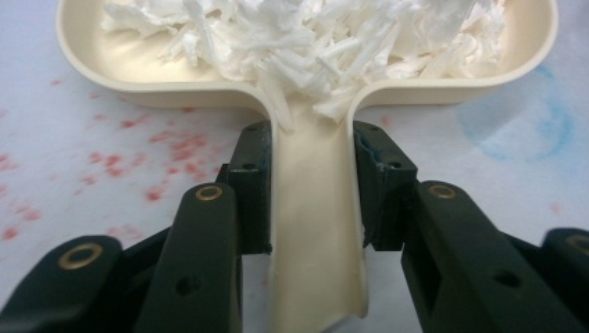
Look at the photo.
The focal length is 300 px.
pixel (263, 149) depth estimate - 77 millimeters.
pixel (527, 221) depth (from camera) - 111 millimeters.
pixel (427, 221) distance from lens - 61 millimeters.
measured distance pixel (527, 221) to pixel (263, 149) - 104 millimeters.
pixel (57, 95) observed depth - 121 millimeters.
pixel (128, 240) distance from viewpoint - 109 millimeters.
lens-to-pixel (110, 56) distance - 107 millimeters.
